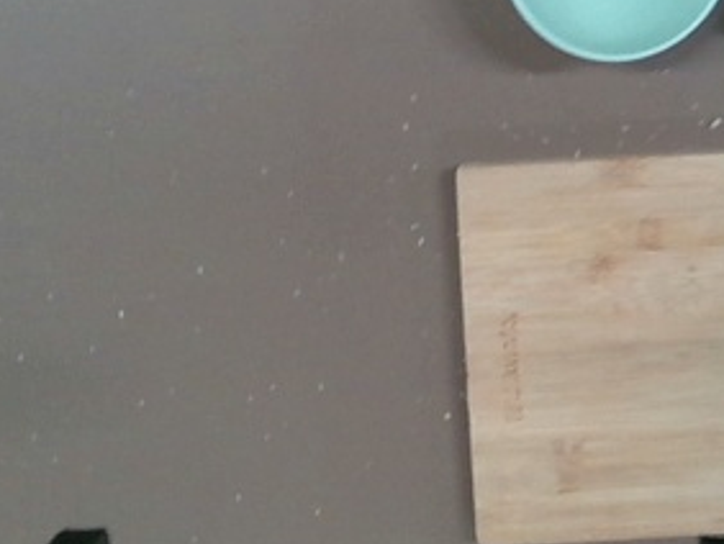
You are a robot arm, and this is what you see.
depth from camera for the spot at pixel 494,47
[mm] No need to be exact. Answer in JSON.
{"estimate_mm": 550}
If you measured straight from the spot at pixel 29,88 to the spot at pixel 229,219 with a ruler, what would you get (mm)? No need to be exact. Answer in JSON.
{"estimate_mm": 134}
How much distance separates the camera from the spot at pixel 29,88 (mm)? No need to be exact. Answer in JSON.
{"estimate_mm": 581}
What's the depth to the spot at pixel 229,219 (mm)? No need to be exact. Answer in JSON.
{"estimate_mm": 590}
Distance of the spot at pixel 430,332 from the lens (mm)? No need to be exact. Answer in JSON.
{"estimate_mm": 597}
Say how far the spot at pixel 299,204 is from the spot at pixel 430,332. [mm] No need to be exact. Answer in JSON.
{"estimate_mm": 109}
